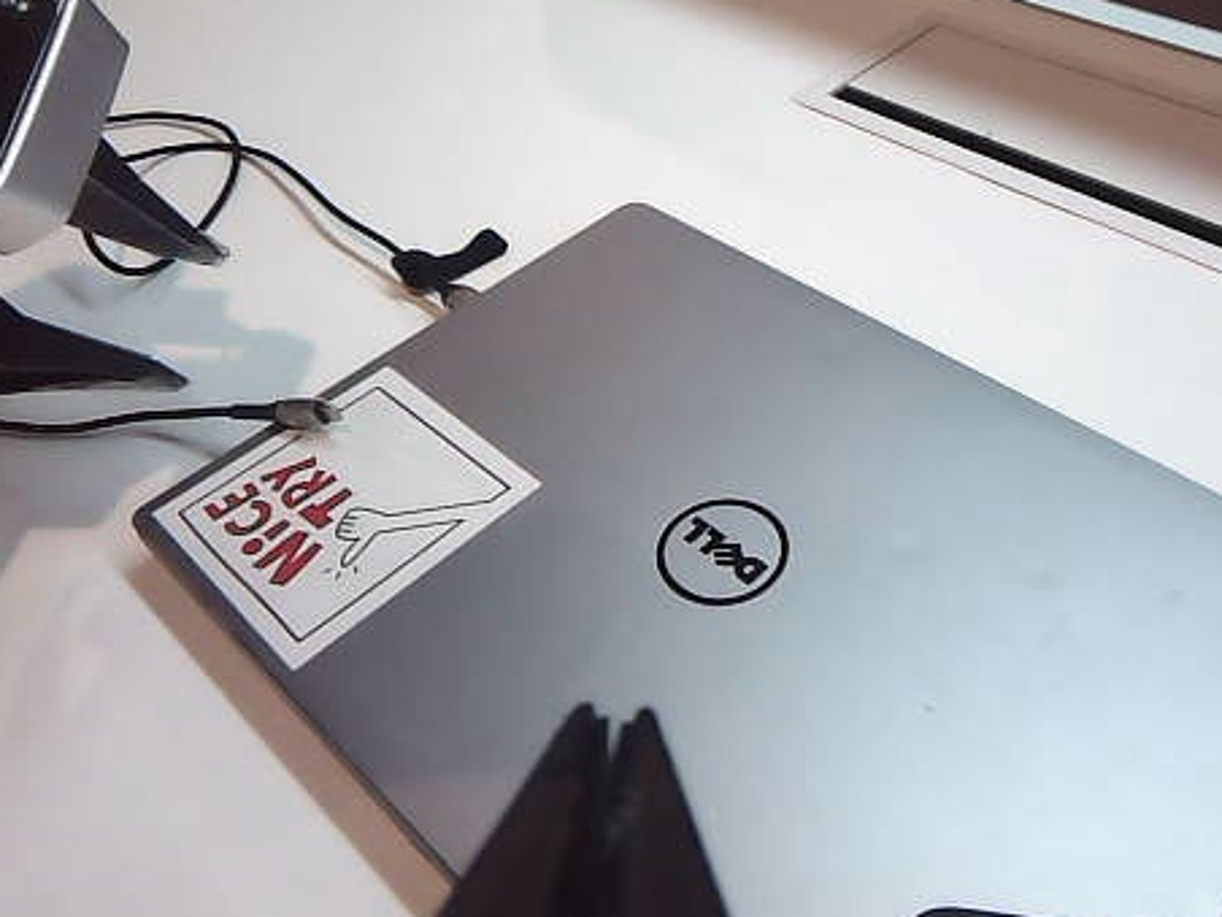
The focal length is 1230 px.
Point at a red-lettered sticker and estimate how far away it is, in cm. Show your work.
Location: (344, 504)
Edges: (219, 591), (453, 416)
Size in pixels = √((453 − 219)² + (591 − 416)²) = 292 px
Physical size ≈ 9.0 cm
Distance from the camera = focal length × physical size / size in pixels = 1230 × 9.0 / 292 = 37.9 cm
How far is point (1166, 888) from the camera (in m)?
0.285
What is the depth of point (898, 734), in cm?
32.1
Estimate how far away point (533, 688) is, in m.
0.339
